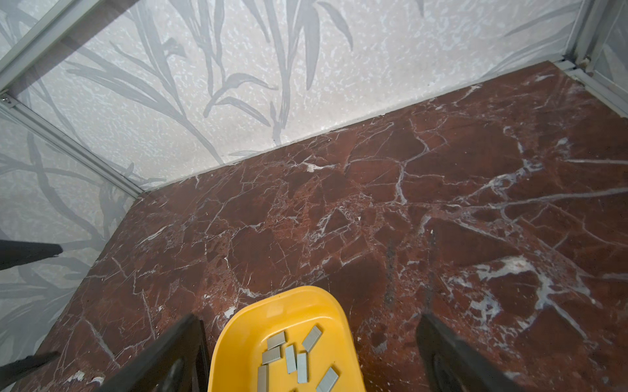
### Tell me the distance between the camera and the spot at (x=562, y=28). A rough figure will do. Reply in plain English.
Its depth is about 381 millimetres.

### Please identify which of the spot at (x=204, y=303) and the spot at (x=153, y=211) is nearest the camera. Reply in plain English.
The spot at (x=204, y=303), it seems.

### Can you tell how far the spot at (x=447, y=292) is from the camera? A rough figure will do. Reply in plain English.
253 millimetres or so.

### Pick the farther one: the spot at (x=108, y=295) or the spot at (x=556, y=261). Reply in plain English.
The spot at (x=108, y=295) is farther.

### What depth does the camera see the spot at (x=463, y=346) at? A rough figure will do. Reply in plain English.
71 millimetres or so.

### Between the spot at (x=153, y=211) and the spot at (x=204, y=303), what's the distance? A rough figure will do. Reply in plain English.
The distance is about 415 millimetres.

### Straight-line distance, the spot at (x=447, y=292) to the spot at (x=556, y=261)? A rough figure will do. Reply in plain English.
110 millimetres or so.

